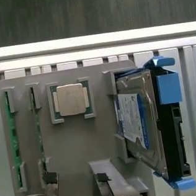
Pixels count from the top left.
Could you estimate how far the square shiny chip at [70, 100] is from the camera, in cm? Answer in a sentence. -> Along the camera's viewing axis, the square shiny chip at [70, 100] is 34.8 cm out.
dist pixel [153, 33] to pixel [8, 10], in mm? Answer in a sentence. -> The distance separating pixel [153, 33] and pixel [8, 10] is roughly 989 mm.
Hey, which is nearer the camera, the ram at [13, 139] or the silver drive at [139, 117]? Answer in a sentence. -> When the ram at [13, 139] and the silver drive at [139, 117] are compared by distance to the camera, the closer is the silver drive.
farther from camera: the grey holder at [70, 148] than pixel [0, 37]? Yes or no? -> No
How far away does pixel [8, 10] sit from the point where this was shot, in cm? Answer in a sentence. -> Pixel [8, 10] sits 115.6 cm from the camera.
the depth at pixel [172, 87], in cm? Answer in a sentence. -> In camera coordinates, pixel [172, 87] has a depth of 22.6 cm.
